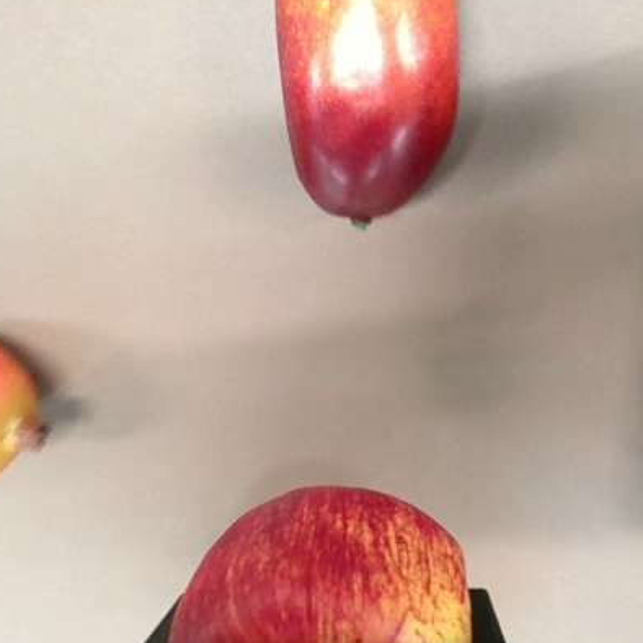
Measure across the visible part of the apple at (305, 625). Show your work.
True span ≈ 6.1 cm
Endpoints: (172, 625), (470, 625)
Apparent span = 470 − 172 = 298 px
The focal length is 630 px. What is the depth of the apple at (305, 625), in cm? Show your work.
Distance = focal length × true span ÷ apparent span = 630 × 6.1 ÷ 298 = 12.9 cm
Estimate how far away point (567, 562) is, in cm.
38.2
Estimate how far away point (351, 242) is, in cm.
29.4
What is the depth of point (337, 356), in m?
0.324
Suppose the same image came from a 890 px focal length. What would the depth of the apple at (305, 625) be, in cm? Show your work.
Distance = focal length × true span ÷ apparent span = 890 × 6.1 ÷ 298 = 18.2 cm
